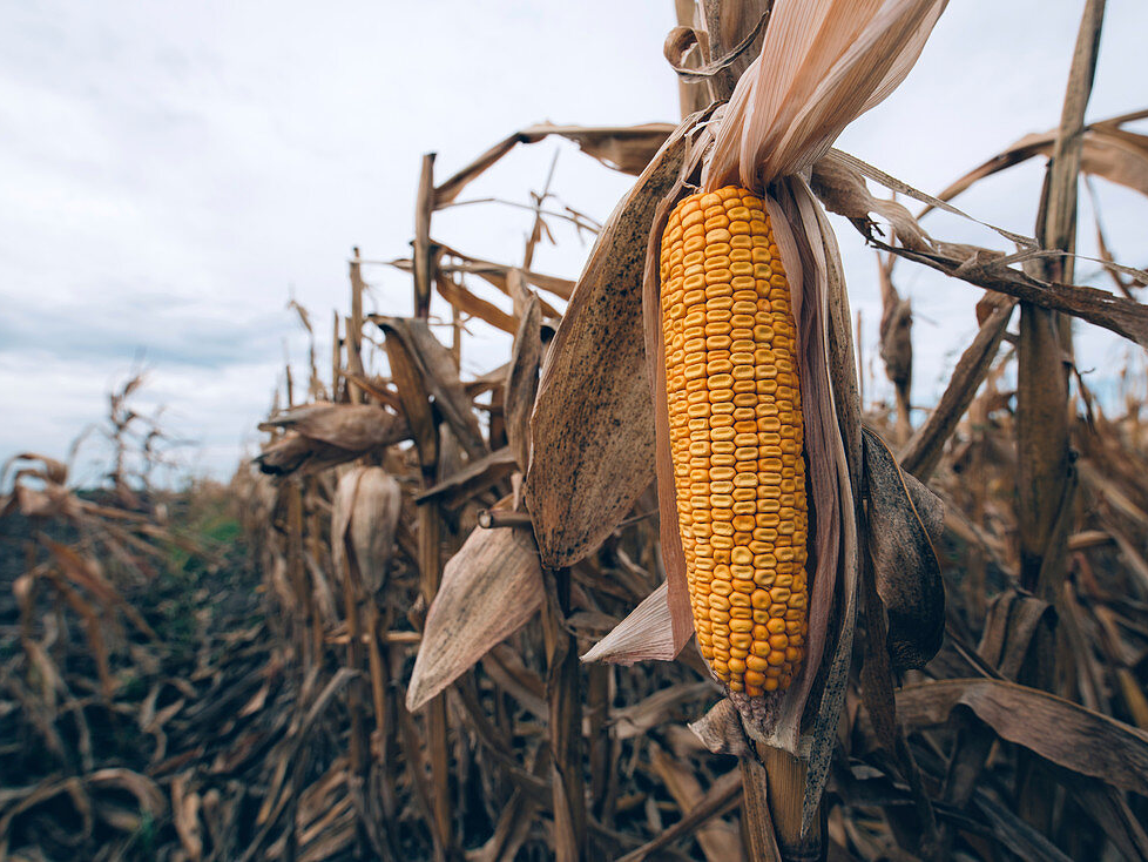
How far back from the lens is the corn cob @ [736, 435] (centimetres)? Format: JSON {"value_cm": 19.9}
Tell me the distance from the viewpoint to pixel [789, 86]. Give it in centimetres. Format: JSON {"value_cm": 19.6}
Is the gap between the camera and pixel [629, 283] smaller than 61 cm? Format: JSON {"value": true}
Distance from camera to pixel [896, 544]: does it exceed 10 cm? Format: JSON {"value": true}
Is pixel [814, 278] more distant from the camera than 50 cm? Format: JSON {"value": false}
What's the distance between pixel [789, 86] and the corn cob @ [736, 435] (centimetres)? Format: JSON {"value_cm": 11.4}
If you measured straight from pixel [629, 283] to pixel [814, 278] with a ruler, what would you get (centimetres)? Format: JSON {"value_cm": 7.2}
